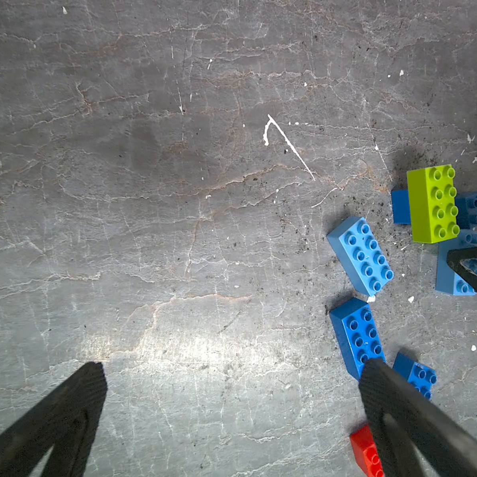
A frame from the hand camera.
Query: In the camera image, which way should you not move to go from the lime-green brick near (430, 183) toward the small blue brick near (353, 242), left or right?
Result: right
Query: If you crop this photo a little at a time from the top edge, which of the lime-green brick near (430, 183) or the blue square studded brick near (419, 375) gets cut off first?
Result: the lime-green brick
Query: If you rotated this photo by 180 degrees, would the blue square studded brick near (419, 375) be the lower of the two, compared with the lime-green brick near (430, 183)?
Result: no
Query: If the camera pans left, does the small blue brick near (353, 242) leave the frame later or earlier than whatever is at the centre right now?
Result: earlier
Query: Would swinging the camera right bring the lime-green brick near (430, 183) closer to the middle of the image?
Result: yes
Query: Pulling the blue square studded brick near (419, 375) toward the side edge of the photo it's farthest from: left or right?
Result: left
